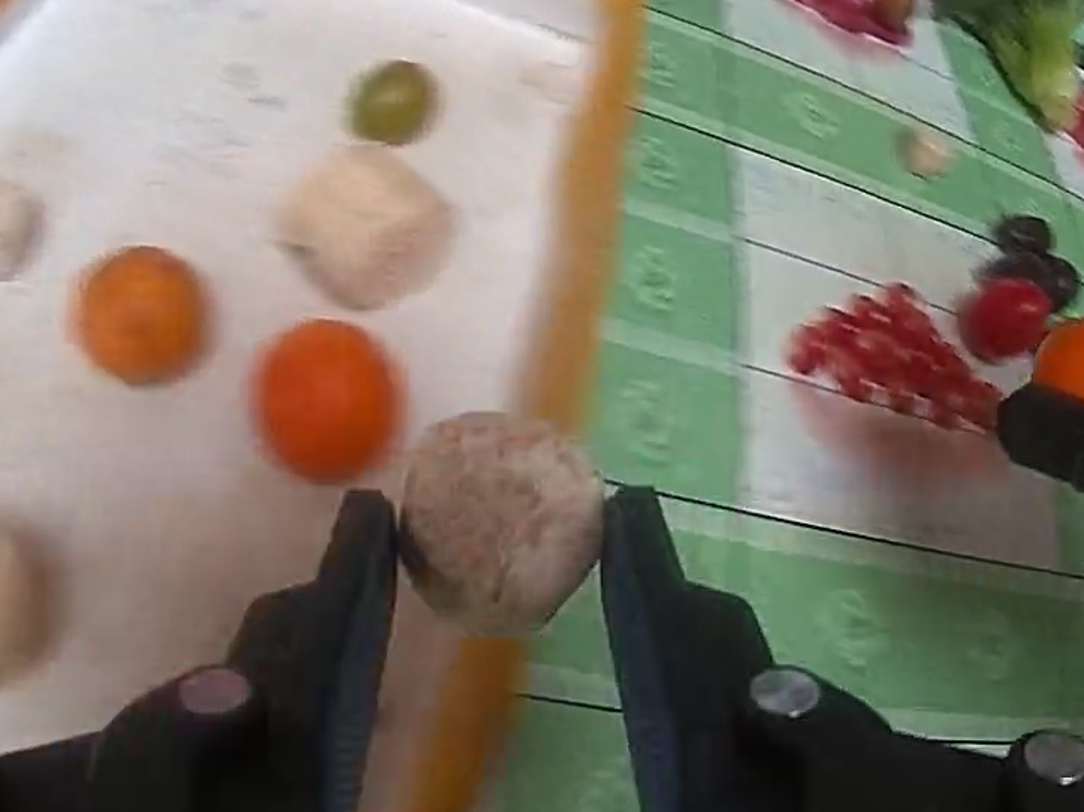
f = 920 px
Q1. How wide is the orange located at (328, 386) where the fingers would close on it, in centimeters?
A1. Roughly 3.2 cm

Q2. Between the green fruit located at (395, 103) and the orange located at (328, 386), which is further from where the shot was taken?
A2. The green fruit

